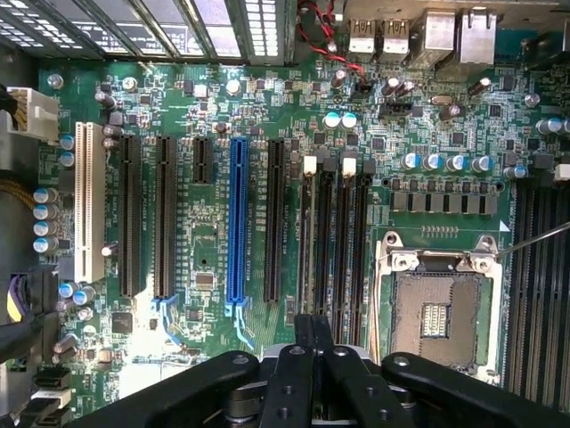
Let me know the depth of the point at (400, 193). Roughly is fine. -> 20 centimeters
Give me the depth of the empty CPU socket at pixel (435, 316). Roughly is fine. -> 20 centimeters
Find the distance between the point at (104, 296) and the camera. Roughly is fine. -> 20 centimeters
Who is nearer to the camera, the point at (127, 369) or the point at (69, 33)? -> the point at (69, 33)
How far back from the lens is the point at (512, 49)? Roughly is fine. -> 19 centimeters
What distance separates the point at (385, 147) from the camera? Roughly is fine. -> 20 centimeters
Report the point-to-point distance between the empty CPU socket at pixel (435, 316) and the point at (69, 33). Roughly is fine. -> 24 centimeters
